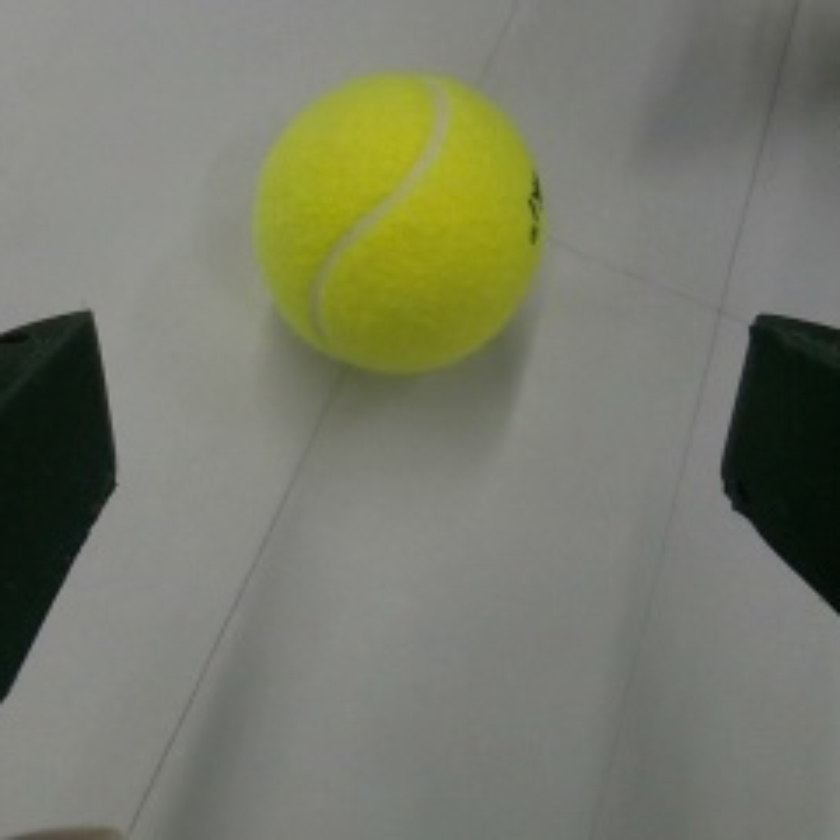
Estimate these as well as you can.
width of the tennis ball? Answer in a sentence.
=> It measures about 6.0 cm.
